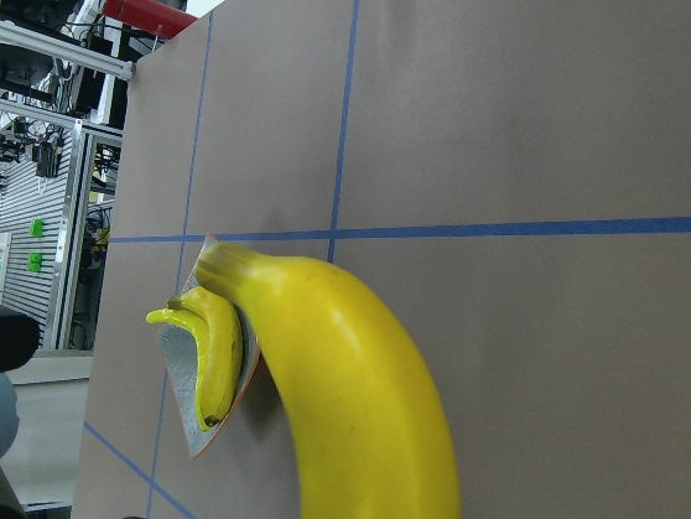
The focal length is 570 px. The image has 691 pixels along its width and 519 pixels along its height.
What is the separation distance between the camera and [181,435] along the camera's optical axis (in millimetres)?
854

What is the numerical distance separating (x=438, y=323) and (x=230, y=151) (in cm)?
47.6

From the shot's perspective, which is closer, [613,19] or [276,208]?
[613,19]

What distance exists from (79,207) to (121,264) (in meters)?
0.701

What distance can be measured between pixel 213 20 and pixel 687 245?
2.757 feet

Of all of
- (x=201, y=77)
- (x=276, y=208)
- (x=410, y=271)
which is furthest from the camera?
(x=201, y=77)

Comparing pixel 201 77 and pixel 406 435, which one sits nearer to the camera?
pixel 406 435

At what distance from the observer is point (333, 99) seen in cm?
66.2

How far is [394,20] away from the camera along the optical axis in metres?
0.595

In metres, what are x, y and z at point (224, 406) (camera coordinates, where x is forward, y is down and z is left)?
(0.649, 0.167, 0.137)

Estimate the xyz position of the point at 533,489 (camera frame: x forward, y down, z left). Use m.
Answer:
(0.419, 0.165, -0.135)

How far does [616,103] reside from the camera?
1.325 feet

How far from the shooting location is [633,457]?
370 mm

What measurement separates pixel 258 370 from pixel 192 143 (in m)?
0.443

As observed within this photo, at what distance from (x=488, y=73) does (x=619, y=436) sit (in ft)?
0.994

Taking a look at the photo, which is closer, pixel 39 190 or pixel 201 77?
pixel 201 77

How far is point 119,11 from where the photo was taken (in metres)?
1.081

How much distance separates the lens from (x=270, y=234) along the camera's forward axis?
0.732 meters

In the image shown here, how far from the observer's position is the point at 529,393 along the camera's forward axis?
43.0 centimetres

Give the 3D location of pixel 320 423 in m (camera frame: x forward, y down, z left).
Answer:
(0.142, 0.040, 0.006)

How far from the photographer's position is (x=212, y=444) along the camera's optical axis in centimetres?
77.8

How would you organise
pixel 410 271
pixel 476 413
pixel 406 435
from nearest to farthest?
pixel 406 435 < pixel 476 413 < pixel 410 271

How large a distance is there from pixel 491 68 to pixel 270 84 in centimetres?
37.4
